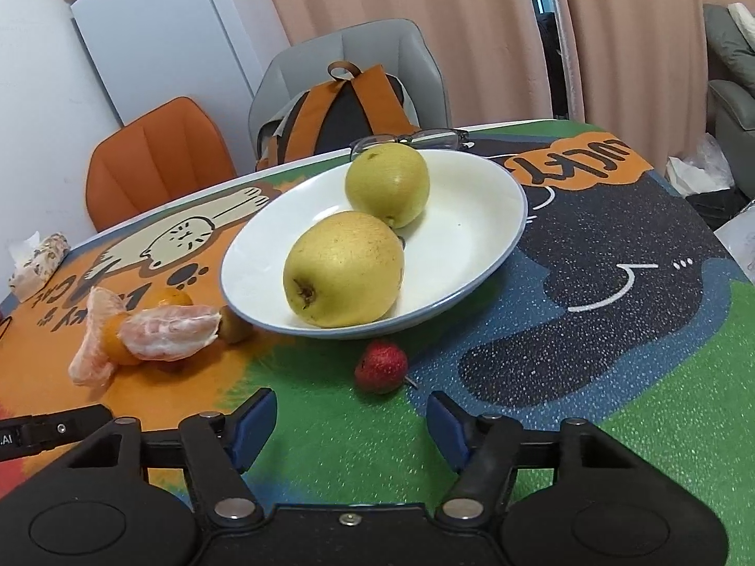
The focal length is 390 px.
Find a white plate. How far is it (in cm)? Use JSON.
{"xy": [473, 219], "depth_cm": 25.4}
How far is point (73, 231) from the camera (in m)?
0.904
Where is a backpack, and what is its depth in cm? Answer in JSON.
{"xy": [340, 111], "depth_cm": 68.8}
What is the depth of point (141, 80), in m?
0.951
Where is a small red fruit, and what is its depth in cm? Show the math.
Location: (383, 364)
Endpoints: (373, 392), (391, 343)
Span in pixels = √((391 - 373)² + (392 - 343)²) = 52 px
Actual span ≈ 2.5 cm
Distance = focal length · actual span / span in pixels = 390 · 2.5 / 52 = 18.8 cm
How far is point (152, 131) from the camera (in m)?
0.987
